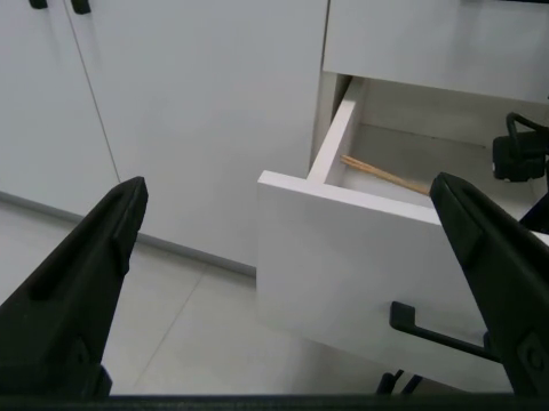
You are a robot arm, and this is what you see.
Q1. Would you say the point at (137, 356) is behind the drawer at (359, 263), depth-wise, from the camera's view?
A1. Yes.

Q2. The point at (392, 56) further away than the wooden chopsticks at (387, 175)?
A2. No.

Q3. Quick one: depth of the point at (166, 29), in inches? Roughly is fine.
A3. 20 inches.

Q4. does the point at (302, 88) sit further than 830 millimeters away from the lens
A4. No.

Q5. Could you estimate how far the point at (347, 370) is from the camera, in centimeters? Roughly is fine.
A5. 68 centimeters.

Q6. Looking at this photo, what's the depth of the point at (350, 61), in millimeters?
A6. 455 millimeters.

